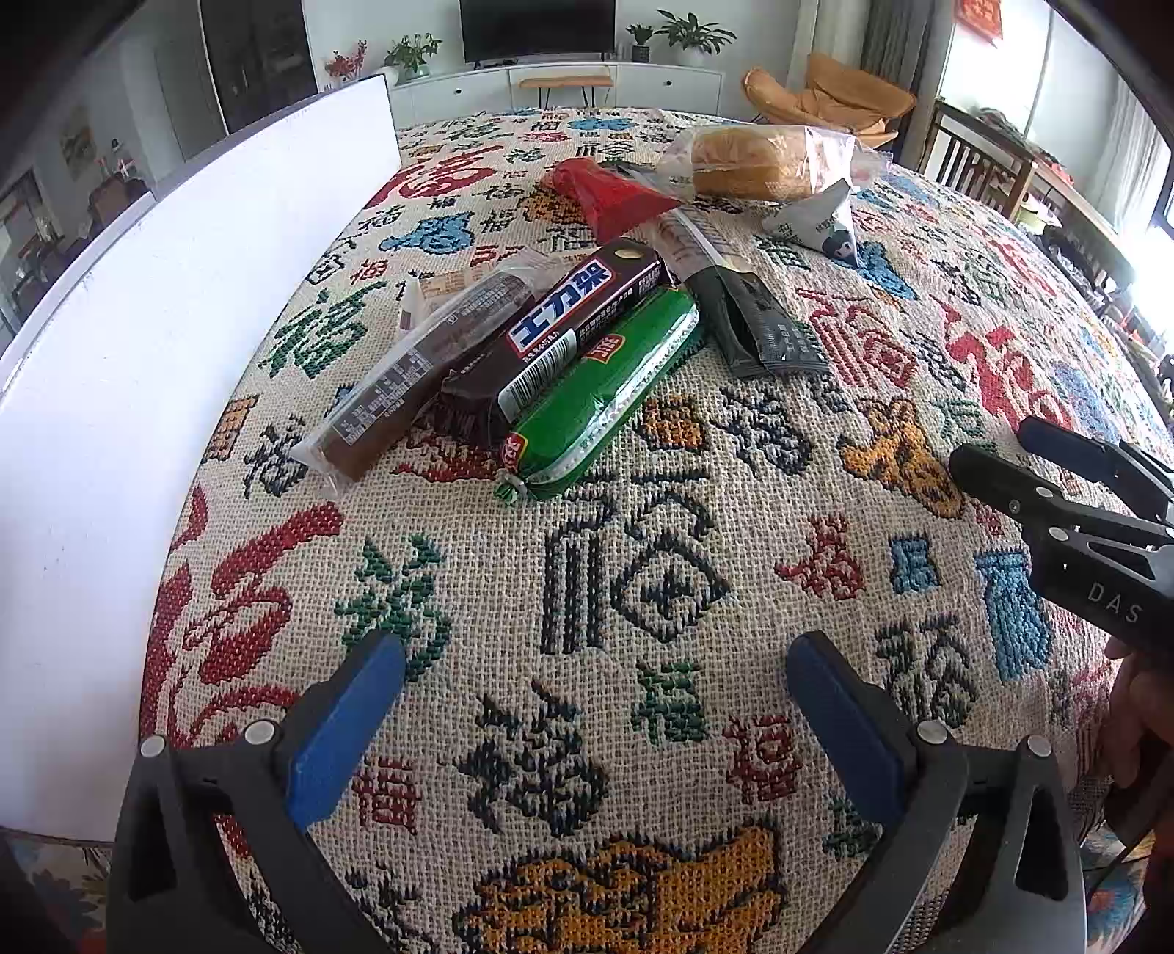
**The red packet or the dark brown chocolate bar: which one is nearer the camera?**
The dark brown chocolate bar.

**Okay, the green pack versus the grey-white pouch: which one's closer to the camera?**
The green pack.

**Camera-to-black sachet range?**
15.9 centimeters.

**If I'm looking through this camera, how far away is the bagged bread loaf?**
18.1 centimeters.

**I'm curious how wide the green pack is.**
2.3 centimeters.

